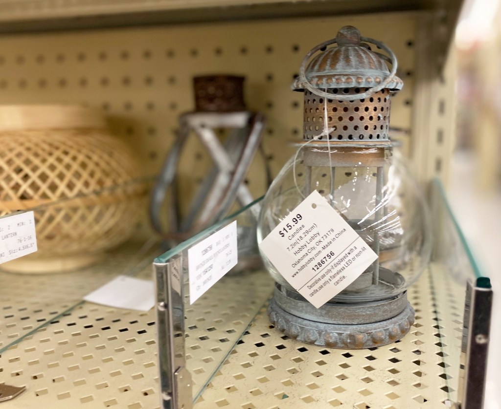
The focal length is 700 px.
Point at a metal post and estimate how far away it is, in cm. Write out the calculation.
Location: (477, 342)
Edge pixels: (472, 408), (481, 277)
Apparent span = √((481 − 472)² + (408 − 277)²) = 131 px
True span ≈ 6.1 cm
Depth = focal length × true span / apparent span = 700 × 6.1 / 131 = 32.6 cm
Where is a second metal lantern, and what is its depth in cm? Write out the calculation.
Location: (352, 193)
Edge pixels: (348, 26), (355, 346)
Apparent span = √((355 − 348)² + (346 − 26)²) = 320 px
True span ≈ 18.2 cm
Depth = focal length × true span / apparent span = 700 × 18.2 / 320 = 39.8 cm
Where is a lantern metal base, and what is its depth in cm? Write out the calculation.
Location: (342, 331)
Edge pixels: (271, 322), (408, 330)
Apparent span = √((408 − 271)² + (330 − 322)²) = 137 px
True span ≈ 7.8 cm
Depth = focal length × true span / apparent span = 700 × 7.8 / 137 = 39.9 cm
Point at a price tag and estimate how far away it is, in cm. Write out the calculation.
Location: (317, 250)
Edge pixels: (284, 219), (351, 282)
Apparent span = √((351 − 284)² + (282 − 219)²) = 92 px
True span ≈ 5.0 cm
Depth = focal length × true span / apparent span = 700 × 5.0 / 92 = 38.0 cm
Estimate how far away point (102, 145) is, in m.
0.53
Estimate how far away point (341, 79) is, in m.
0.37
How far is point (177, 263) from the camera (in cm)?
32.6
